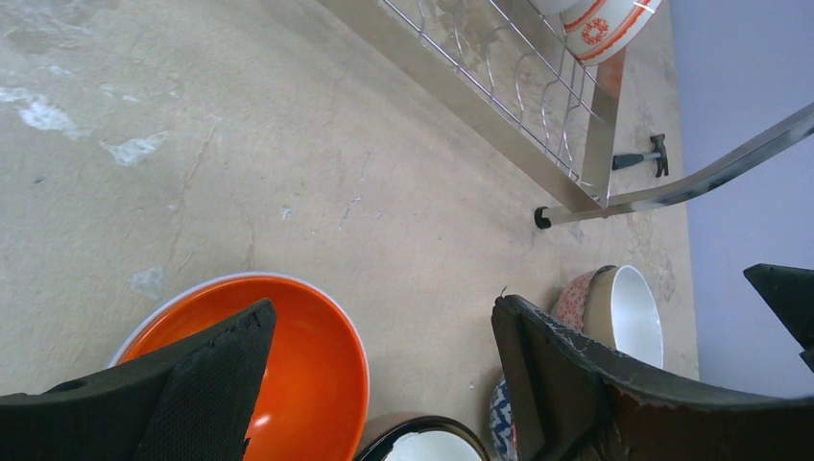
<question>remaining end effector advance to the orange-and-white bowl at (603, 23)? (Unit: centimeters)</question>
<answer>30.4 centimeters</answer>
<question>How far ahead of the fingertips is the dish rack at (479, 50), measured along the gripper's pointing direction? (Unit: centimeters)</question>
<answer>31.8 centimeters</answer>
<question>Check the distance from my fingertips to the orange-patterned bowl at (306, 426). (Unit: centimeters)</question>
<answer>10.6 centimeters</answer>
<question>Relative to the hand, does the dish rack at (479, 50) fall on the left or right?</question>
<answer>right</answer>
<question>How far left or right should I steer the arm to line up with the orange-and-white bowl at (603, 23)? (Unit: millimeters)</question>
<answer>right: 178 millimeters</answer>
